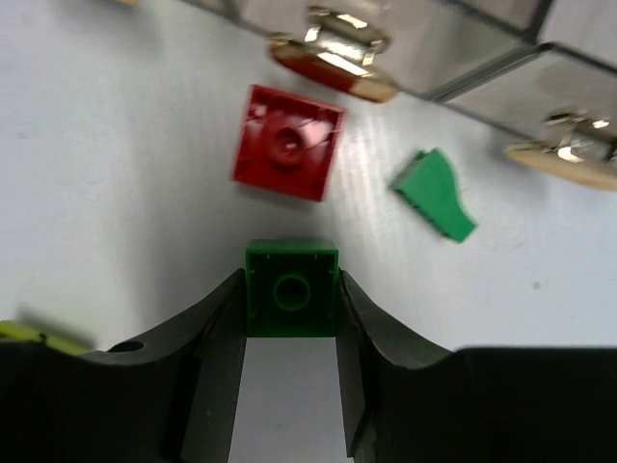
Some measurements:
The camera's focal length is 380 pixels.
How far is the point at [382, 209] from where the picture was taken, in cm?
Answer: I'd say 15.1 cm.
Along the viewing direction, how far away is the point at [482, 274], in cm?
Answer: Roughly 15.7 cm.
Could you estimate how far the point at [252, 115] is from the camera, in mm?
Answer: It's 123 mm away.
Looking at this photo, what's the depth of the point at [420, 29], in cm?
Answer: It's roughly 9.1 cm from the lens.
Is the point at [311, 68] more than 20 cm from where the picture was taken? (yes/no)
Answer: No
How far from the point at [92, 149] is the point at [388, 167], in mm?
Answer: Roughly 114 mm in a straight line.
